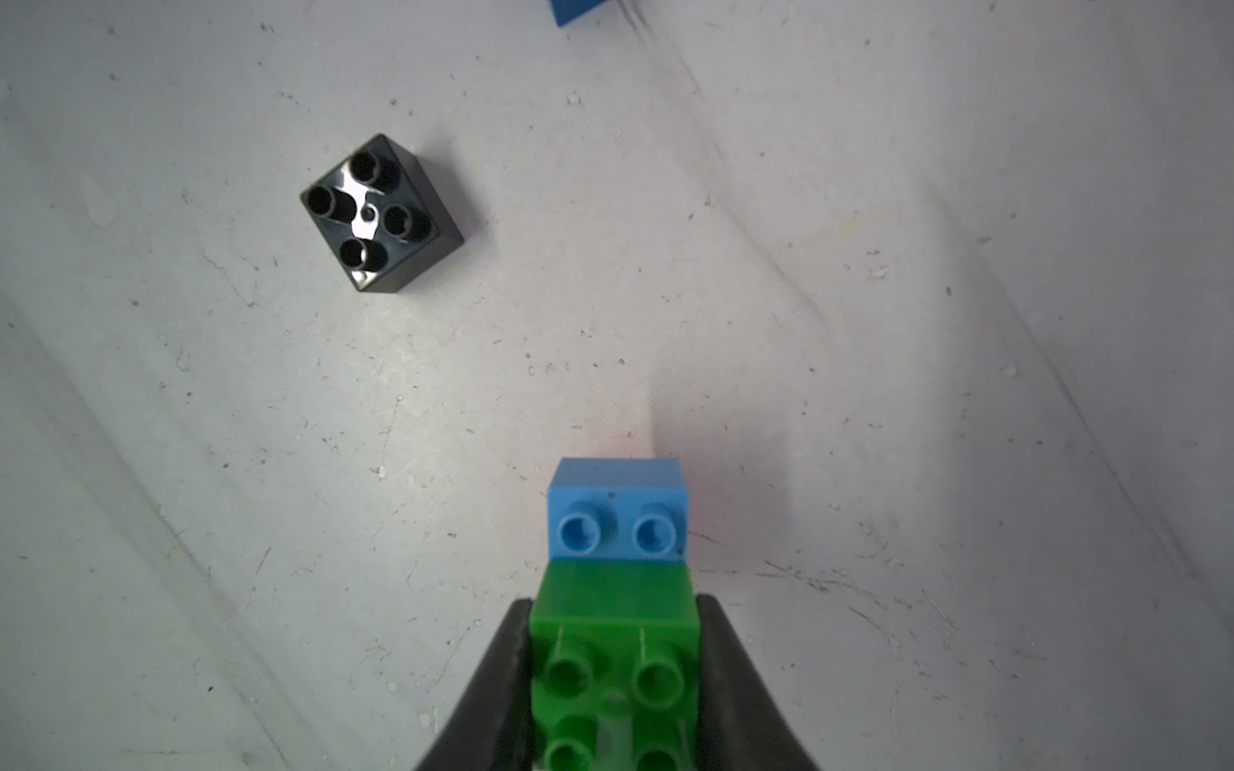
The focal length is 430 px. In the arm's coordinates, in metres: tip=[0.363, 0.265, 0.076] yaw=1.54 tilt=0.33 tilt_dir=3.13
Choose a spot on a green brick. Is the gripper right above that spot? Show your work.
Green brick: pixel (614, 614)
Going straight down, the gripper lands at: (612, 624)
Gap right in the image ≈ 0.001 m
Gap up in the image ≈ 0.014 m
Image right, in the arm's axes = (cos(yaw), sin(yaw)) = (cos(1.54), sin(1.54)) = (0.031, 1.000)
Image up, in the arm's axes = (-sin(yaw), cos(yaw)) = (-1.000, 0.031)
Move = gap right × image right + gap up × image up = 0.001 × (0.031, 1.000) + 0.014 × (-1.000, 0.031) = (-0.014, 0.001) m
New position = tip + move = (0.363, 0.265) + (-0.014, 0.001) = (0.349, 0.266) m
Length of the move = √((-0.014)² + 0.001²) = 0.014 m
Lined up (within 0.02 m)? 0.014 < 0.02, so yes
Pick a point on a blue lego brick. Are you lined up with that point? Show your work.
Blue lego brick: pixel (619, 504)
Going straight down, the gripper lands at: (612, 624)
Gap right in the image ≈ 0.001 m
Gap up in the image ≈ 0.025 m
Image right, in the arm's axes = (cos(yaw), sin(yaw)) = (cos(1.54), sin(1.54)) = (0.031, 1.000)
Image up, in the arm's axes = (-sin(yaw), cos(yaw)) = (-1.000, 0.031)
Move = gap right × image right + gap up × image up = 0.001 × (0.031, 1.000) + 0.025 × (-1.000, 0.031) = (-0.025, 0.002) m
New position = tip + move = (0.363, 0.265) + (-0.025, 0.002) = (0.338, 0.267) m
Length of the move = √((-0.025)² + 0.002²) = 0.025 m
Lined up (within 0.02 m)? 0.025 ≥ 0.02, so no
